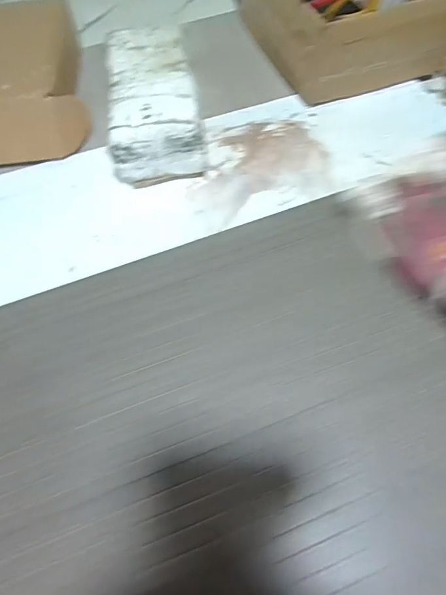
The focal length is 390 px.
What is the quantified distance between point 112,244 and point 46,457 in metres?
0.271

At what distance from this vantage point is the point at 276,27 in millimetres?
631

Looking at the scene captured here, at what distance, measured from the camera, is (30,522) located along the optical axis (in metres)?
0.302

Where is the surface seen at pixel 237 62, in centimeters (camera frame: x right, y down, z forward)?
(2.4, -40.5, 66.6)

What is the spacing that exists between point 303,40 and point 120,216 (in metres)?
0.372

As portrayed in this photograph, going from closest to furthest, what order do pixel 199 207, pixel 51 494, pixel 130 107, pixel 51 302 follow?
pixel 51 494
pixel 51 302
pixel 130 107
pixel 199 207

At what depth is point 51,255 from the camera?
0.502 meters

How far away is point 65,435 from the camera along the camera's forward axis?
33.3 cm

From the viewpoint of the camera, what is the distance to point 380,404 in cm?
33.1

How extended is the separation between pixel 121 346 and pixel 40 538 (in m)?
0.161

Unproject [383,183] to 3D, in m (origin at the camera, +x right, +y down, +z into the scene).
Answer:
(0.168, -0.119, 0.404)

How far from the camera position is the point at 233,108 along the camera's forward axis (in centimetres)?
64.5

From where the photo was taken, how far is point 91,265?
495 mm

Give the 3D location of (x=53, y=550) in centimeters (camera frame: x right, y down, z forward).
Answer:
(-12.8, 19.2, 29.3)

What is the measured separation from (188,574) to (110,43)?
0.649m

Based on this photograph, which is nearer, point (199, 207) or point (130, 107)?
point (130, 107)

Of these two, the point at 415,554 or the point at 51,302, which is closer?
the point at 415,554

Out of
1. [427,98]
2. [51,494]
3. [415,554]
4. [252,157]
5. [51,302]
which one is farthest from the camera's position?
[427,98]

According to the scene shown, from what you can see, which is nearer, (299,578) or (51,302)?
(299,578)

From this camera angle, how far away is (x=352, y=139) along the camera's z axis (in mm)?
592

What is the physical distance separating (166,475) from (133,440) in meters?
0.040

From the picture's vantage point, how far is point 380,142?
0.585m

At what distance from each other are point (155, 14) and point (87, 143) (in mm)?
414
